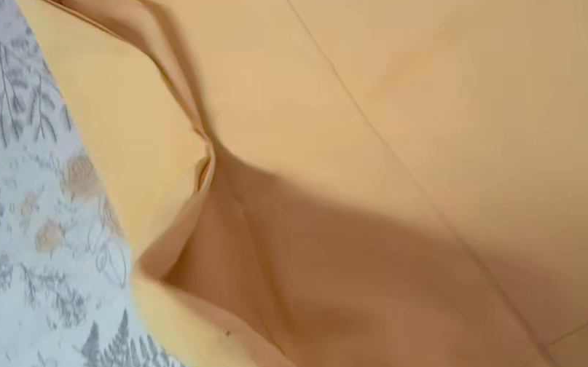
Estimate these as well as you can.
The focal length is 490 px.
[request] Tell me how far into the scene pixel (538, 0) sits, measured from the camera. Give it in cm.
[reply] It's about 21.0 cm away.
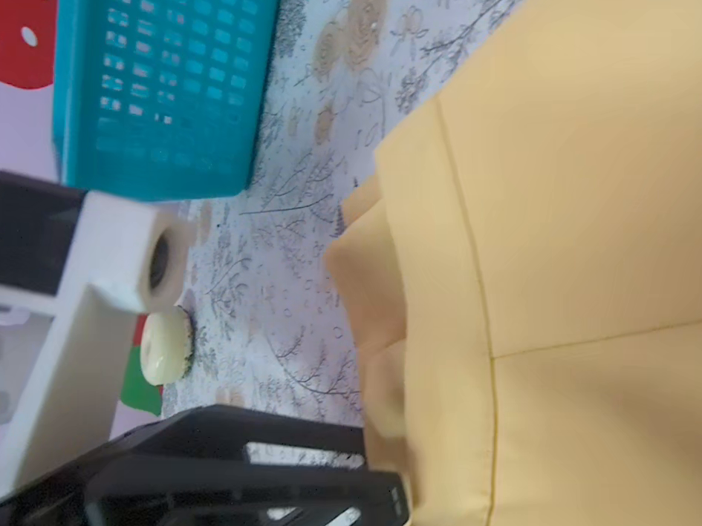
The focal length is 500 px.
[request] Tell me how far into the scene pixel (690, 217) sits, measured from the camera. Give it in cm.
[reply] It's about 9.0 cm away.
